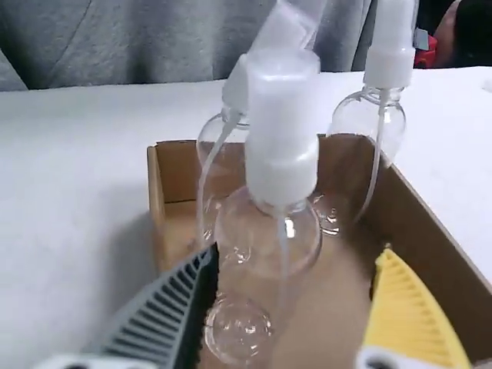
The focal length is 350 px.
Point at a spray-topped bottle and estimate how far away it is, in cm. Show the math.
Pixel: (371, 113)
Edges: (337, 106), (404, 127)
Apparent size = sqrt((404 - 337)**2 + (127 - 106)**2) = 70 px
Real size ~ 3.8 cm
Distance from the camera = focal length * real size / apparent size = 350 * 3.8 / 70 = 19.0 cm
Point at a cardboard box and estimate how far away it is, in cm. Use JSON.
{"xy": [321, 337], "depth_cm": 19.1}
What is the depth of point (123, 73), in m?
0.35
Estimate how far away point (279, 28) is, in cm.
13.5
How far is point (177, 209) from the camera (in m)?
0.24
